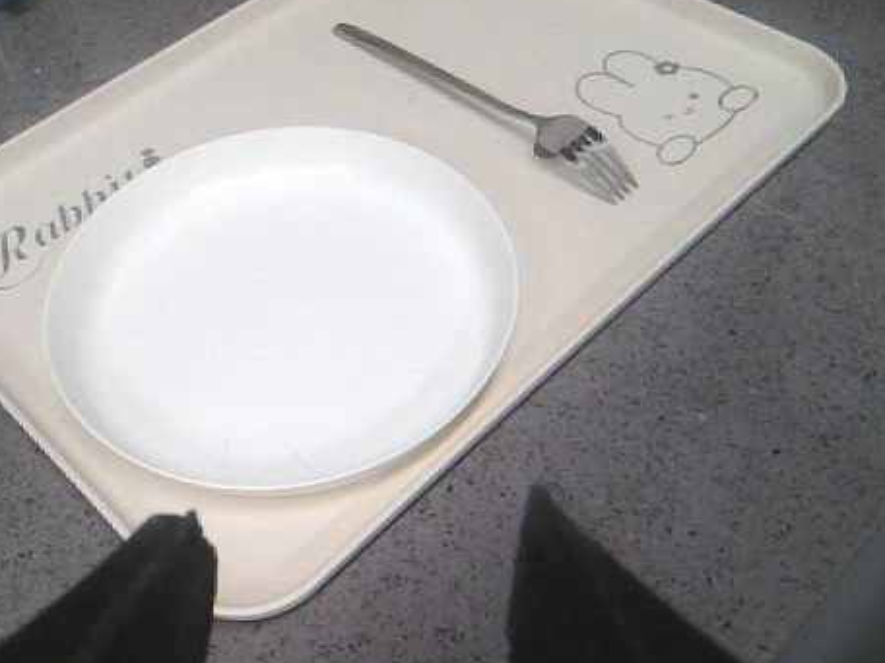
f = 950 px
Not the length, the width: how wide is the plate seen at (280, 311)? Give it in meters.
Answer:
0.180
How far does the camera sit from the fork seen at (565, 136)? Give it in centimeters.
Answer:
43.2
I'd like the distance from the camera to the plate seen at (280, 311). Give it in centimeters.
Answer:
38.4
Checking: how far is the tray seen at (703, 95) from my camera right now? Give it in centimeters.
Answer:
45.0
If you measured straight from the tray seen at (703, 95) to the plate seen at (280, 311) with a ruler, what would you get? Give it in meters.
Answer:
0.229
